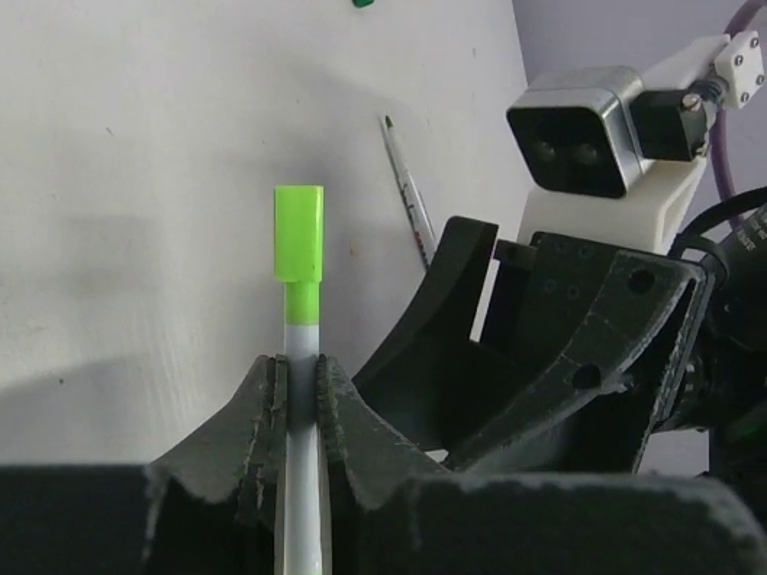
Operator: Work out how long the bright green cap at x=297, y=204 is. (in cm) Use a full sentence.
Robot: Along its longest axis, the bright green cap at x=297, y=204 measures 2.4 cm.
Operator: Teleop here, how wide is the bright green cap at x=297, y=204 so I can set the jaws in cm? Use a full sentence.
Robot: The real width of the bright green cap at x=297, y=204 is roughly 1.2 cm.
